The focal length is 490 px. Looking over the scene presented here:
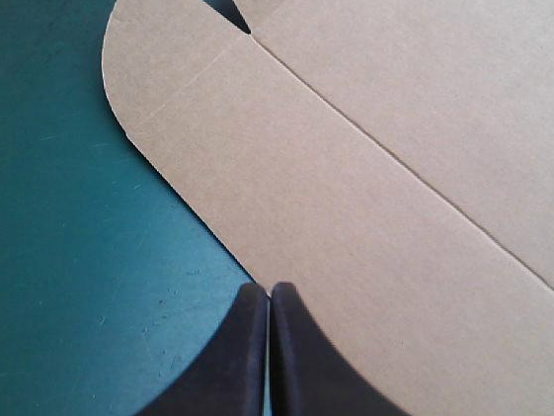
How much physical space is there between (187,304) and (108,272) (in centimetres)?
4.5

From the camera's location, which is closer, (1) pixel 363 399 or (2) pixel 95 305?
(1) pixel 363 399

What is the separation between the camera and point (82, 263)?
0.25 metres

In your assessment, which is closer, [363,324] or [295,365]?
[295,365]

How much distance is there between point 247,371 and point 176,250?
0.613 ft

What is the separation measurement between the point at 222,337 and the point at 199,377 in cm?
1.4

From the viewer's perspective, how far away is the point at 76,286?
247mm

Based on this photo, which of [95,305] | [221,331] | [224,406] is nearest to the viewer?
[224,406]

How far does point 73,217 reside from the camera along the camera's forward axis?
0.27 metres

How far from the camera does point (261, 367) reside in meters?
0.09

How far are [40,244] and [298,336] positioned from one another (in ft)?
0.68

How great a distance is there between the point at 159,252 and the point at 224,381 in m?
0.19

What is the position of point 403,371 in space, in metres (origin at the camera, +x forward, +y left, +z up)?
(0.240, -0.060, -0.078)

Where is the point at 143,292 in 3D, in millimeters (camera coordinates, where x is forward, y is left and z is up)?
(248, 68, -43)

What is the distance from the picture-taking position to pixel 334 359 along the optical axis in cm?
8.6

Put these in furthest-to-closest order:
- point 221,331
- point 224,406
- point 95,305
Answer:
point 95,305 > point 221,331 > point 224,406

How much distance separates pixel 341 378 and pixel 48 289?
20.8 cm

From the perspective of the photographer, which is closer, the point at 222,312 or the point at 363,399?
the point at 363,399

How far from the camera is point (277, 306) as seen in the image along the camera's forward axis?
104 mm

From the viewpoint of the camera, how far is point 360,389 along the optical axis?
0.08m

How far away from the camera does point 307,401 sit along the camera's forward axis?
0.07 m

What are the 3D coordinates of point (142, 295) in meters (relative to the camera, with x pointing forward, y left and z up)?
(0.247, 0.068, -0.044)

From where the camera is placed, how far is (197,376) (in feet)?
0.26
